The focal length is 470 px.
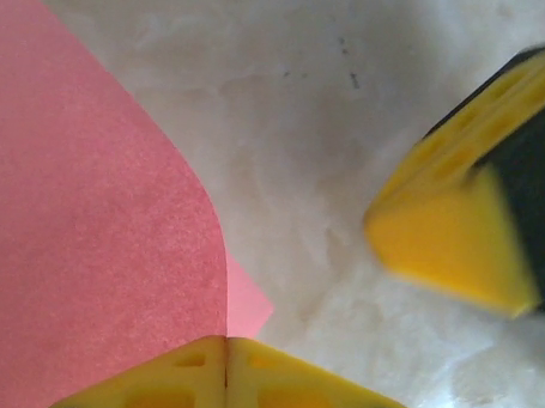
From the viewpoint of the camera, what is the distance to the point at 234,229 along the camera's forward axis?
0.153 meters

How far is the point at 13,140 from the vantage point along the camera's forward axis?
0.115 metres

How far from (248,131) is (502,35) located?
0.550 feet

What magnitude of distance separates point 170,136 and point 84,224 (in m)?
0.037

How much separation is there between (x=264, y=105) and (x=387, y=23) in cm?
7.6

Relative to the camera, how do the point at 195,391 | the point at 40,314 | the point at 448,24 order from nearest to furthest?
the point at 195,391 < the point at 40,314 < the point at 448,24

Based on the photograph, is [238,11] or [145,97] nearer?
[145,97]

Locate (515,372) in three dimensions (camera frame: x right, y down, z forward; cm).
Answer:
(11.6, 8.1, 24.1)

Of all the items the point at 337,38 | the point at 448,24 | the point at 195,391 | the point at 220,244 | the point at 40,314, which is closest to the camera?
the point at 195,391

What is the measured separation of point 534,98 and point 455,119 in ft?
0.092

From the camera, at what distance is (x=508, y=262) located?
10.1 cm

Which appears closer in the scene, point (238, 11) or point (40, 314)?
point (40, 314)

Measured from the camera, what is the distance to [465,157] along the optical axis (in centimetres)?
11.1

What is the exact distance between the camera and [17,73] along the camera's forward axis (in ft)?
0.382

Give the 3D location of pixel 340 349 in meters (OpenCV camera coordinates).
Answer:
(0.024, 0.053, 0.177)

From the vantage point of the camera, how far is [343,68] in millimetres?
184

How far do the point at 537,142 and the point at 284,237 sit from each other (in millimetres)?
87

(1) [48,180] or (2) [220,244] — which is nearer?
(1) [48,180]

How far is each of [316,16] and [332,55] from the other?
0.052 feet

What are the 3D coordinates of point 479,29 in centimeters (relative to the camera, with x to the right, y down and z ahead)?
(10.1, -8.6, 23.9)

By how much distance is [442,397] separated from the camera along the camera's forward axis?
20.9 centimetres

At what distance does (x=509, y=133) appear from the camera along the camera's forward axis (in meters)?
0.101

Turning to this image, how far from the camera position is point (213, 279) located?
0.148 m
